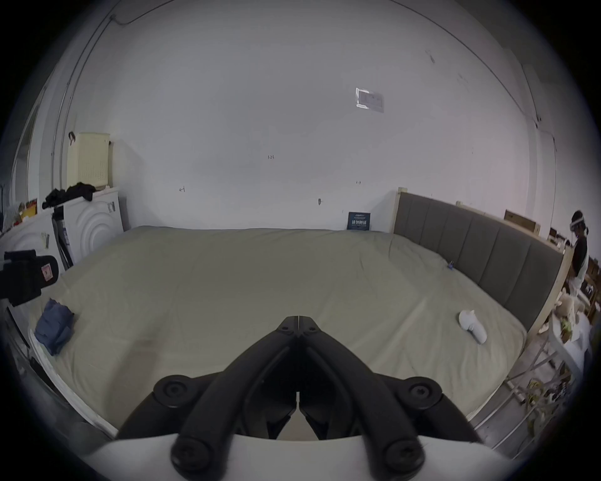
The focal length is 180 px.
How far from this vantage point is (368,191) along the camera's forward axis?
3.884 ft

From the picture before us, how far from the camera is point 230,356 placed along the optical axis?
0.299 m

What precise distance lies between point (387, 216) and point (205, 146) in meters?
1.401

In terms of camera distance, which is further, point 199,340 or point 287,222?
point 287,222

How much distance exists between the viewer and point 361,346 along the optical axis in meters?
0.344

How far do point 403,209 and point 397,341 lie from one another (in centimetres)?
98.7

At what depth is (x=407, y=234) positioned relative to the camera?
1.031 metres

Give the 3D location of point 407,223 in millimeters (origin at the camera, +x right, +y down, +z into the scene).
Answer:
(702, -116, 1039)

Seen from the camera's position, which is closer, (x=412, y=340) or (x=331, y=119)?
(x=412, y=340)

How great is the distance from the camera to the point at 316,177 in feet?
3.677

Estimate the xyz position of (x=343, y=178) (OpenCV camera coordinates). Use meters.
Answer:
(0.292, -0.428, 1.138)

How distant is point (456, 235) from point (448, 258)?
119 mm

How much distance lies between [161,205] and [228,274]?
0.998 meters

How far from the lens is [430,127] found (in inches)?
40.19

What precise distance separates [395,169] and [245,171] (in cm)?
107.1

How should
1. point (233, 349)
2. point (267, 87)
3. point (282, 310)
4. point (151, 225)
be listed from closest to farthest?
point (233, 349), point (282, 310), point (267, 87), point (151, 225)

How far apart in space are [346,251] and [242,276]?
48.7 cm

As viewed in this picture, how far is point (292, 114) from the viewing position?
0.960m

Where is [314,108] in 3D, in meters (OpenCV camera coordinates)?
(0.090, -0.867, 0.956)

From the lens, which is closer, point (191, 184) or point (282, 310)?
point (282, 310)

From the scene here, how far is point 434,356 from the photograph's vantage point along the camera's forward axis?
0.285m

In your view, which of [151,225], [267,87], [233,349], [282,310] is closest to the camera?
[233,349]

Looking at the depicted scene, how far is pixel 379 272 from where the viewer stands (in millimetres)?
647
